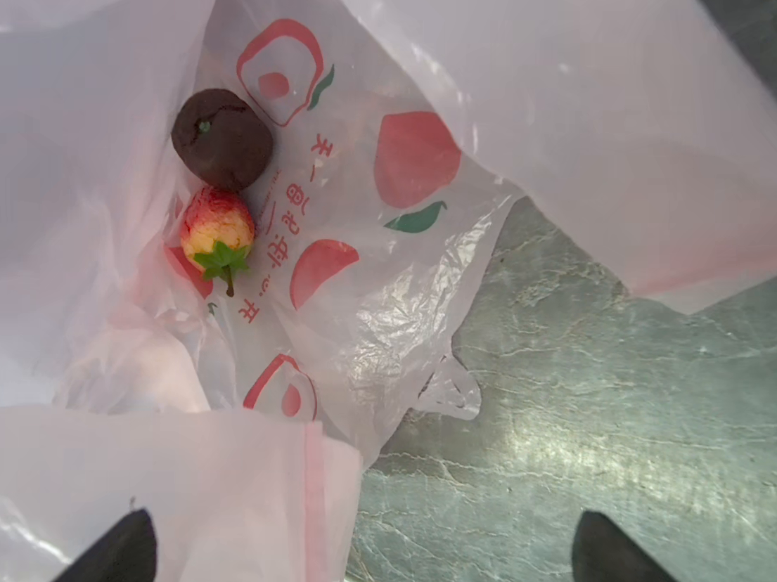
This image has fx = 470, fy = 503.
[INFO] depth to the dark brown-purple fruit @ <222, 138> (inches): 11.6
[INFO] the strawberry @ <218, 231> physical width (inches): 1.9
